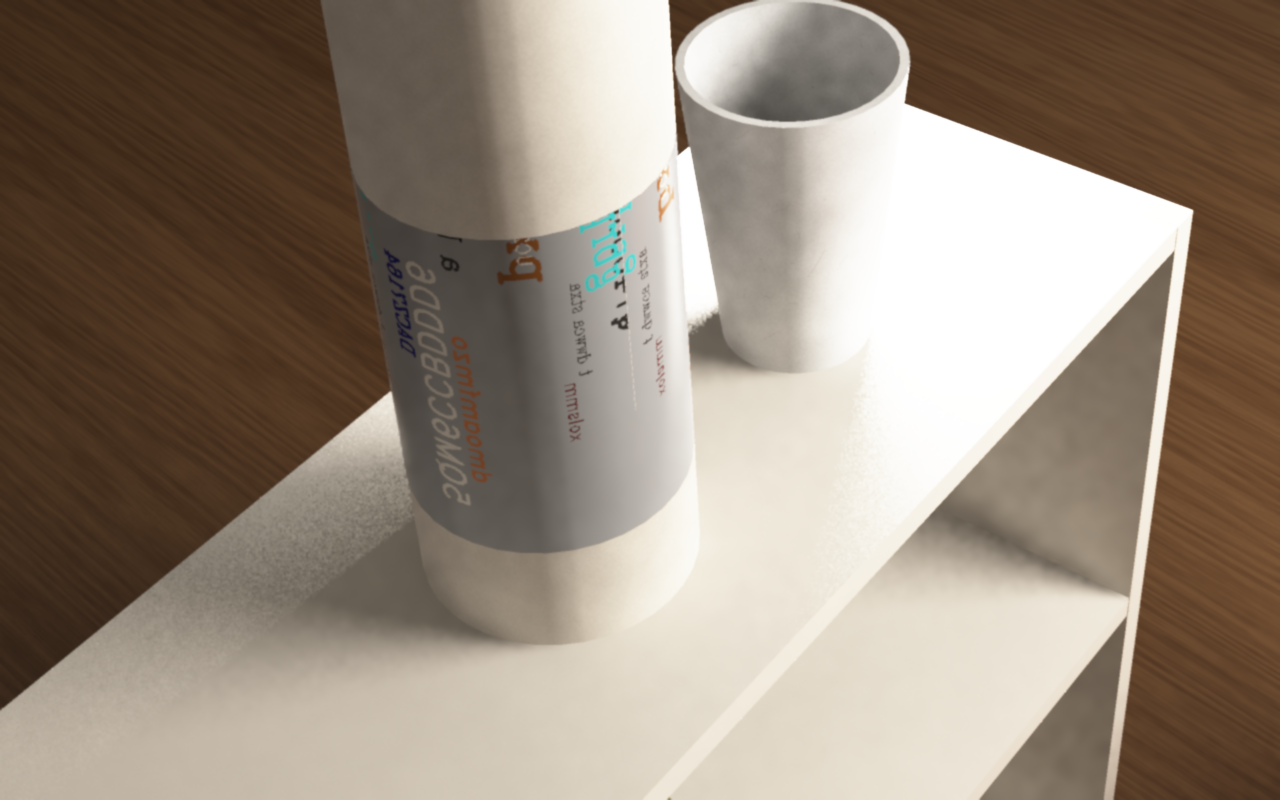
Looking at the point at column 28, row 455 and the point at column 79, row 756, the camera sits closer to the point at column 79, row 756.
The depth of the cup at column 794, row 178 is 0.687 m.
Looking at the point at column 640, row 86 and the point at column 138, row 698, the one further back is the point at column 138, row 698.
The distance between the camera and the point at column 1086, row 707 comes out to 0.991 m.
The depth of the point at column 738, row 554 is 0.691 m.
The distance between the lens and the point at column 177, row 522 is 1.297 m.
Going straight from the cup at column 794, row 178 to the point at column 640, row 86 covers 0.139 m.
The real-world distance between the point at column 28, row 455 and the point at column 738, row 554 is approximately 0.771 m.
